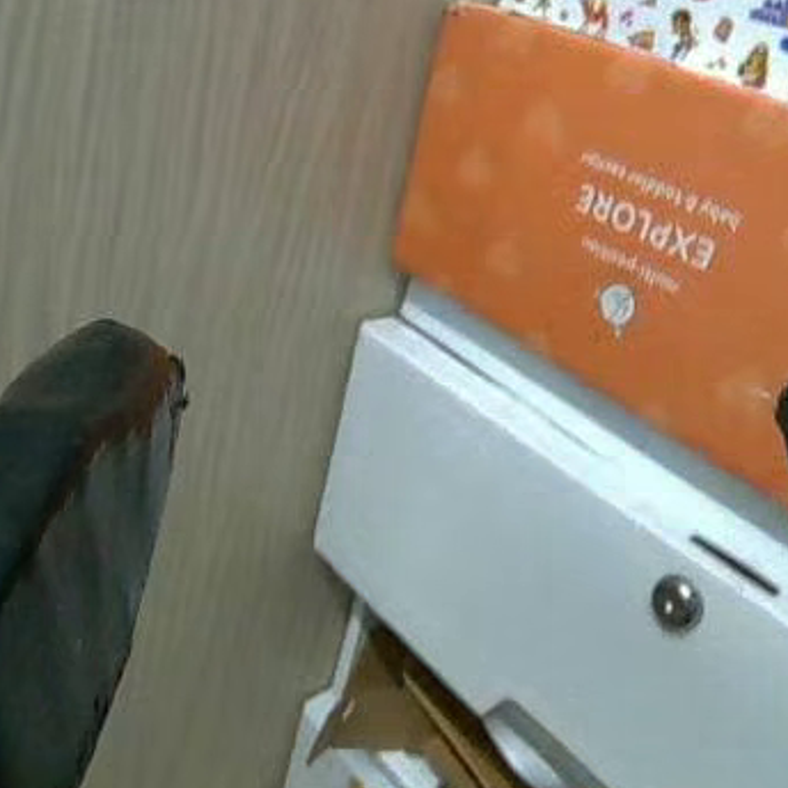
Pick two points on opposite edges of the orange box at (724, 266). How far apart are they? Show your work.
Actual span ≈ 12.5 cm
Endpoints: (669, 434), (778, 103)
Span in pixels = √((778 - 669)² + (434 - 103)²) = 348 px
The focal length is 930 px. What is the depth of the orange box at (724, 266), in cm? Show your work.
Distance from the camera = focal length · actual span / span in pixels = 930 · 12.5 / 348 = 33.4 cm
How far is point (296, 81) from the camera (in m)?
0.363
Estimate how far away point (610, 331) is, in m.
0.362
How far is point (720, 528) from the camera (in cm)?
33.7
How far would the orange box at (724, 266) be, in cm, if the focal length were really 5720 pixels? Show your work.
Distance from the camera = focal length · actual span / span in pixels = 5720 · 12.5 / 348 = 205.5 cm
